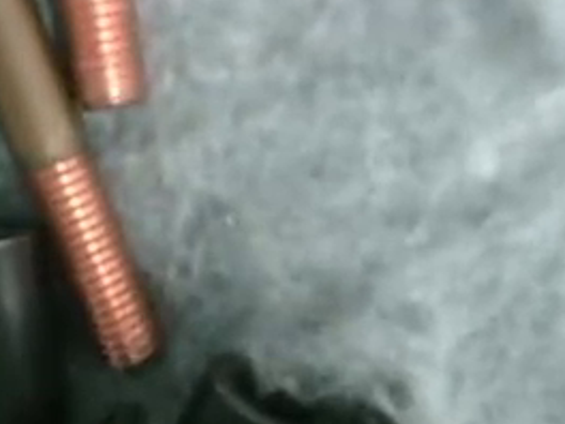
- What's the camera depth reading for the surface at (379, 324)?
[a] 1.9 inches
[b] 3.0 inches
[c] 1.2 inches
[d] 4.7 inches
- d
- From the camera, how far is the surface at (279, 337)?
[a] 2.2 inches
[b] 4.8 inches
- b
- Work out how far the surface at (168, 225) is from the camera's viewpoint.
[a] 4.8 inches
[b] 9.8 inches
[c] 2.4 inches
- a
- how far is it the surface at (437, 380) to the surface at (191, 213)
[a] 1.4 inches
[b] 2.9 inches
- a
- Estimate, in the real 3D scene, the distance from the surface at (377, 46) to the surface at (379, 324).
[a] 1.3 inches
[b] 0.3 inches
[c] 0.5 inches
[d] 0.8 inches
- a
- the camera and the surface at (82, 362) more than 3.4 inches apart?
[a] Yes
[b] No
- a
